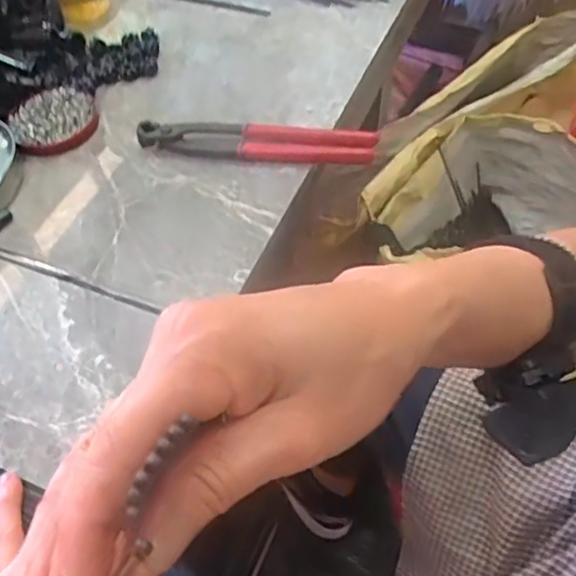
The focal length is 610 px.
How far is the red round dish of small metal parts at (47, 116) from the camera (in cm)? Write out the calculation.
Edge pixels: (8, 120), (98, 120)
Physical span across the view ≈ 8.3 cm
Span in pixels = 98 − 8 = 90 px
Distance = focal length × physical span / span in pixels = 610 × 8.3 / 90 = 56.3 cm
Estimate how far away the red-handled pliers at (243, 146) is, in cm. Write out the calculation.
Edge pixels: (137, 133), (374, 152)
Physical span across the view ≈ 20.3 cm
Span in pixels = √((374 − 137)² + (152 − 133)²) = 238 px
Distance = focal length × physical span / span in pixels = 610 × 20.3 / 238 = 52.0 cm
